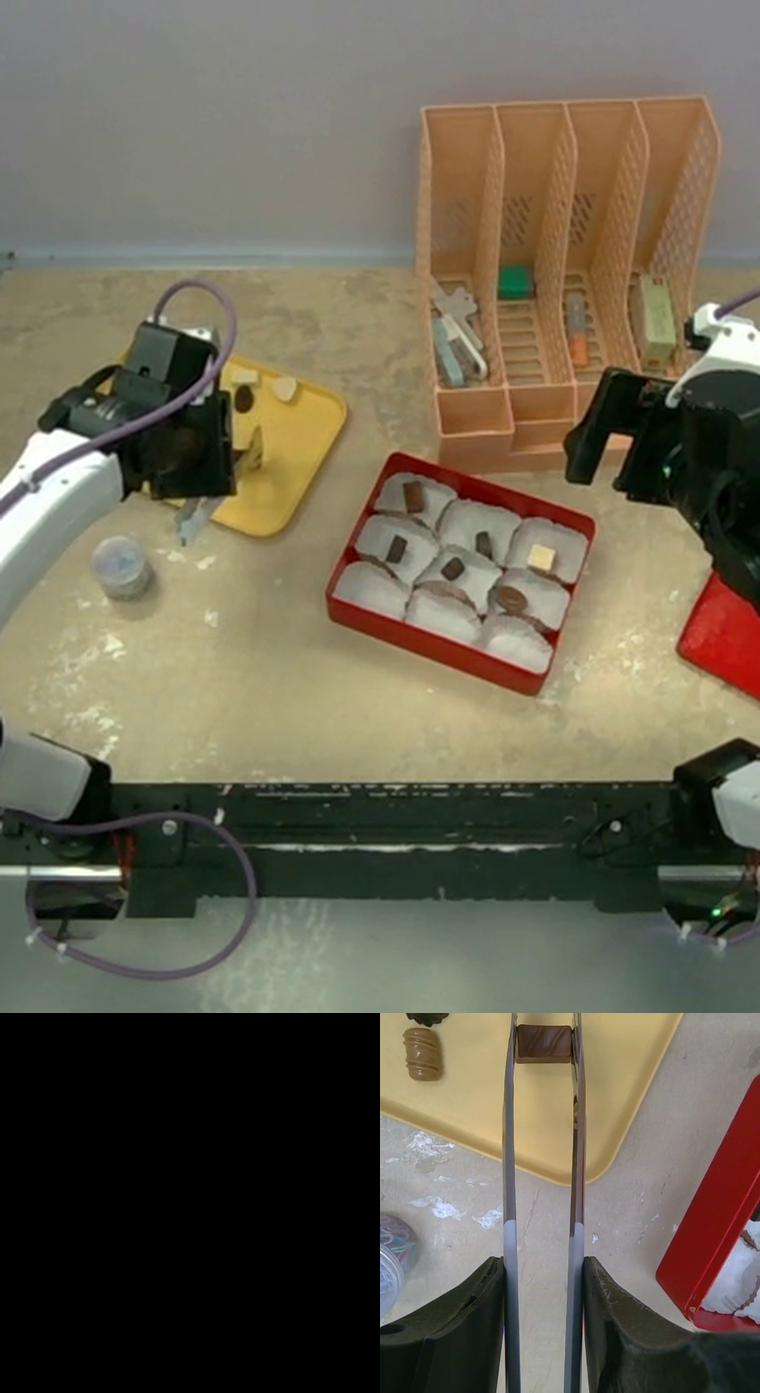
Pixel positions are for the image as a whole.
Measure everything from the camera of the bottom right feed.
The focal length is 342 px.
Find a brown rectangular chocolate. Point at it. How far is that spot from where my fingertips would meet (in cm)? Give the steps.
Where the fingertips would meet: pixel (545, 1263), depth ≈ 14.8 cm
Brown rectangular chocolate: pixel (545, 1043), depth ≈ 19.8 cm
Forward = object depth − fingertip depth = 19.8 − 14.8 = 5.0 cm
Right of the fingertips ≈ -0.3 cm
Down from the fingertips ≈ -12.0 cm
Straight-line distance = √(forward² + right² + down²) = √(5.0² + (-0.3)² + (-12.0)²) = 13.0 cm
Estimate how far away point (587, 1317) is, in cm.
12.1
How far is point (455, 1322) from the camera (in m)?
0.076
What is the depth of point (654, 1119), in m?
0.264
